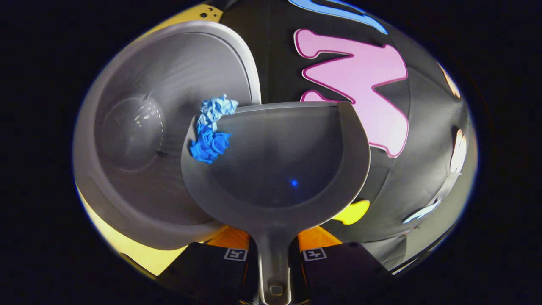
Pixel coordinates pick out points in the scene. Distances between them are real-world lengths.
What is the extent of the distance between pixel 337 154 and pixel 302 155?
42 millimetres

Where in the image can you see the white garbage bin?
[127, 178]

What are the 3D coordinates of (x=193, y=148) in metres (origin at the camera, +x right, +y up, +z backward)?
(-0.087, 0.009, -0.131)

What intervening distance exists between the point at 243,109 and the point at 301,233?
164 mm

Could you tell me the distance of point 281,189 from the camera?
0.134 meters

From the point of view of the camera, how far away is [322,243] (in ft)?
0.236

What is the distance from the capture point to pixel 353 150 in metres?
0.128

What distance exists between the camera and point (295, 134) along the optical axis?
0.490ft

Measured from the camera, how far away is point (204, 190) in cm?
12.1

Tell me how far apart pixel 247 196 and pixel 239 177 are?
25 mm

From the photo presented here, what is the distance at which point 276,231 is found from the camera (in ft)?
0.314

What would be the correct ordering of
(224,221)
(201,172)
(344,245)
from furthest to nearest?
(201,172) → (224,221) → (344,245)

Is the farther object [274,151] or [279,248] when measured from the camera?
[274,151]

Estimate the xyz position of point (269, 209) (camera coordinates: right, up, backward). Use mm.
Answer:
(-2, -62, -127)

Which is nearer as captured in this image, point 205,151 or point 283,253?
point 283,253

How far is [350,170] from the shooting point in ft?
0.399

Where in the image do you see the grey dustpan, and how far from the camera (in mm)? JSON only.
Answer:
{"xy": [279, 169], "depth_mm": 140}

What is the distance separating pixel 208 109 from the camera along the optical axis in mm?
132

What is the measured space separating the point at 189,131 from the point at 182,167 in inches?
2.06
